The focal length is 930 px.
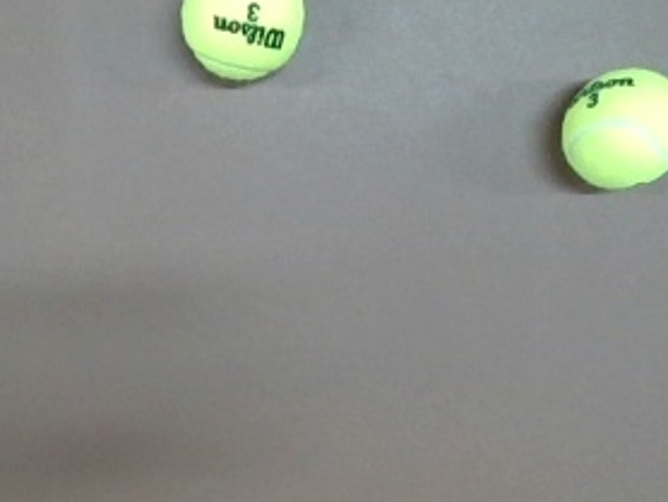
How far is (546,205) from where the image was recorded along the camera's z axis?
0.605 metres

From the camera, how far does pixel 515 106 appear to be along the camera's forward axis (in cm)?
59.7

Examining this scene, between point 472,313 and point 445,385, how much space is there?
0.050 meters

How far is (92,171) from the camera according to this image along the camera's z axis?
0.577 m

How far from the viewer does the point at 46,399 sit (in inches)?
23.16

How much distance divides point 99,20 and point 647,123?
1.050ft

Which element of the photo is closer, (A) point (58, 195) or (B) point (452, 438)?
(A) point (58, 195)

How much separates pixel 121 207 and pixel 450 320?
22.1cm

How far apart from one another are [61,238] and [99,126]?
0.074 m

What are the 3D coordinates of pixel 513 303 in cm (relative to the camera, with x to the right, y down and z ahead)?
(11.3, 3.5, 61.0)

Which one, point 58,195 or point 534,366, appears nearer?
point 58,195

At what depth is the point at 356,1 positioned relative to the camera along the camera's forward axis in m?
0.581

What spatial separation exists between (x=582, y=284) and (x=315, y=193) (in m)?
0.179

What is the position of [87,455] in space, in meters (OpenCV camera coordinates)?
(-0.163, 0.135, 0.595)

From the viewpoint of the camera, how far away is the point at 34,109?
0.569m

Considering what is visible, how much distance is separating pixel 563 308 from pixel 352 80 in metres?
0.197

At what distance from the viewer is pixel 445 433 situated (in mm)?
615

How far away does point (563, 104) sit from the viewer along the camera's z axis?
1.967ft

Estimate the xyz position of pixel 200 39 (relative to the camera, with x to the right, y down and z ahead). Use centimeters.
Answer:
(-7.5, -11.6, 52.9)

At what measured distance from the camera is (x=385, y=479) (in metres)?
0.615
